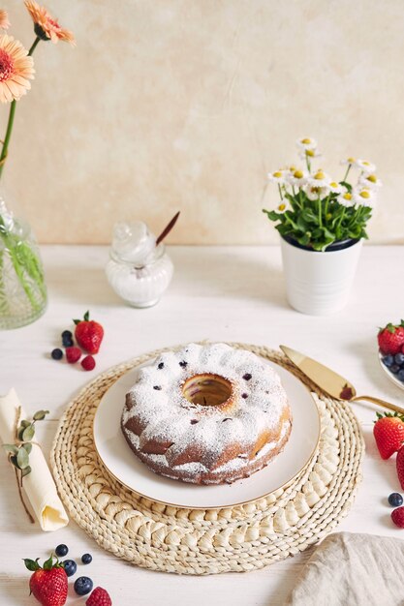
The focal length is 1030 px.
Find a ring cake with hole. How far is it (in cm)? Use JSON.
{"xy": [206, 413], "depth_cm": 128.5}
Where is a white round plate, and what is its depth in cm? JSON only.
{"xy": [194, 492], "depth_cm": 125.5}
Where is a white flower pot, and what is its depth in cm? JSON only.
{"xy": [319, 277], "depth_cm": 151.7}
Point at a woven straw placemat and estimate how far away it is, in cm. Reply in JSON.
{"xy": [205, 529], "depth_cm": 123.2}
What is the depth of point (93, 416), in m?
1.378
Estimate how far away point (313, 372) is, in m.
1.425
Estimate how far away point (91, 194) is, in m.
1.705
